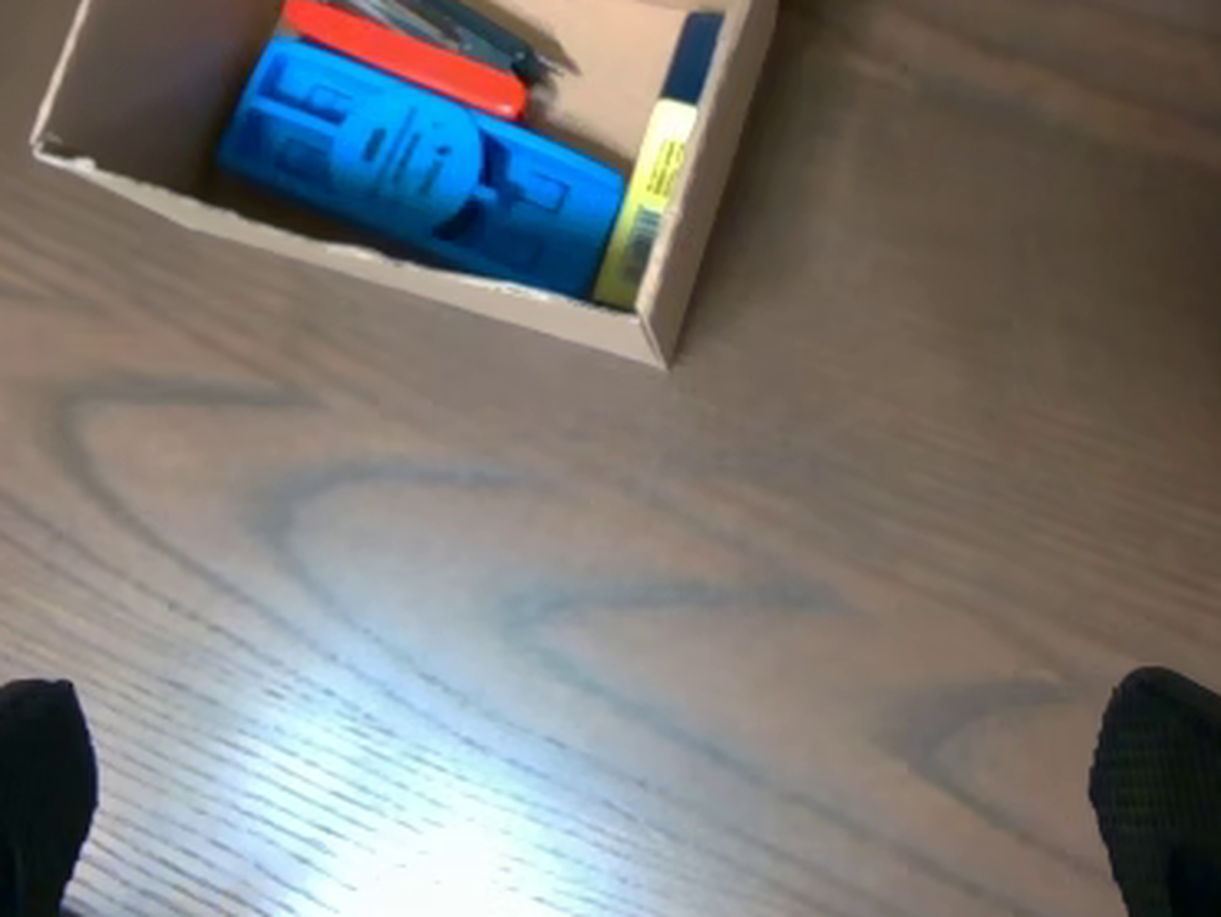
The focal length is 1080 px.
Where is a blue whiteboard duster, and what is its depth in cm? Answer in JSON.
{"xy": [344, 136], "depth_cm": 37.6}
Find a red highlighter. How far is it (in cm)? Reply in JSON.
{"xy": [387, 51], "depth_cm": 38.3}
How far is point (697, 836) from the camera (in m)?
0.356
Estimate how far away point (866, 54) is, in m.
0.387
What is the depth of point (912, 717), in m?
0.352
